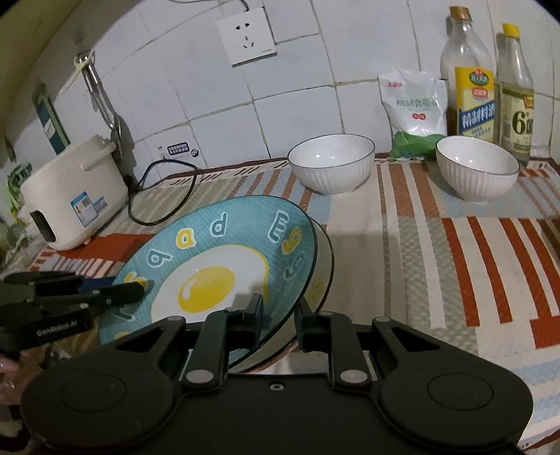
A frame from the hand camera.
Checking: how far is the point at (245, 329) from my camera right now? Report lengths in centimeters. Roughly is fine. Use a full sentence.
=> Judging by eye, the point at (245, 329) is 9 centimeters from the camera.
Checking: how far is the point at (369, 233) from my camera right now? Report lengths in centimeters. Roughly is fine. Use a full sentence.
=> Judging by eye, the point at (369, 233) is 27 centimeters from the camera.
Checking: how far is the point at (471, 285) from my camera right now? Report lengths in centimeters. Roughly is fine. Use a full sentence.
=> Judging by eye, the point at (471, 285) is 18 centimeters from the camera.
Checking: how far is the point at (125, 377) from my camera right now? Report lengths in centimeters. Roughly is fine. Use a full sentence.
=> Judging by eye, the point at (125, 377) is 5 centimeters from the camera.
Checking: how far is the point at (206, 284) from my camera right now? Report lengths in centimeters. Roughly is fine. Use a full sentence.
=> Judging by eye, the point at (206, 284) is 20 centimeters from the camera.
